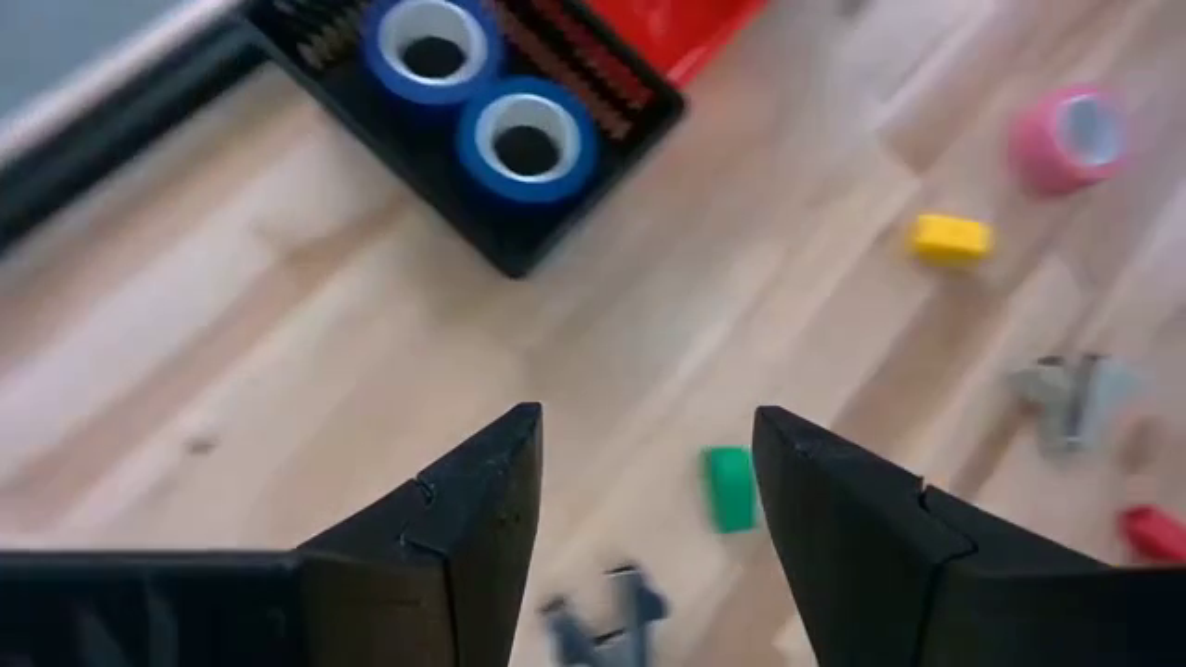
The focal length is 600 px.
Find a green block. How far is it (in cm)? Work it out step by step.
Location: (731, 490)
Edge pixels: (726, 448), (734, 531)
Apparent span = √((734 - 726)² + (531 - 448)²) = 83 px
Actual span ≈ 3.9 cm
Distance from the camera = focal length × actual span / apparent span = 600 × 3.9 / 83 = 28.2 cm
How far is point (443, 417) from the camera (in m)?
0.273
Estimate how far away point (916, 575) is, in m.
0.061
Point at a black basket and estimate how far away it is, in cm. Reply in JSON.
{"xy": [306, 28], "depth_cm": 25.9}
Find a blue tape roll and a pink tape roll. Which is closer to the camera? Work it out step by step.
Blue tape roll: at (525, 100), depth ≈ 27.6 cm
Pink tape roll: at (1068, 130), depth ≈ 34.7 cm
Comparison: 27.6 < 34.7
Closer: blue tape roll
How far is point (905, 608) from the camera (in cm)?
6.3
